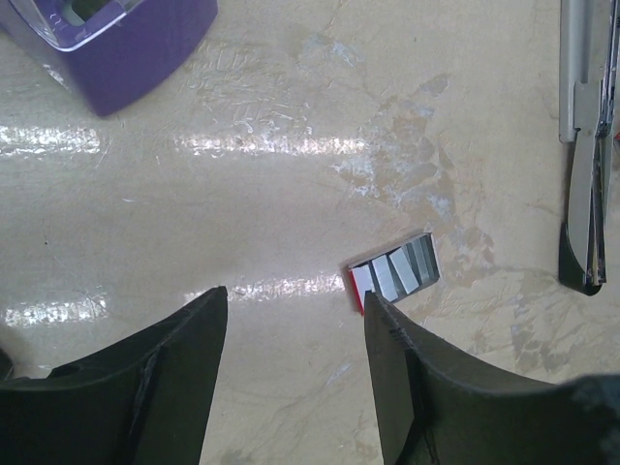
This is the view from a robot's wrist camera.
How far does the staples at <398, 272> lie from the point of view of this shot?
Approximately 27.9 cm
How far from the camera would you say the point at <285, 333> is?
Approximately 26.0 cm
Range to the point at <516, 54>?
Approximately 30.5 cm
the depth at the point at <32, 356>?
Approximately 20.7 cm
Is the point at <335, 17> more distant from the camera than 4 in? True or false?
True
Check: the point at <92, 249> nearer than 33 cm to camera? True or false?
True
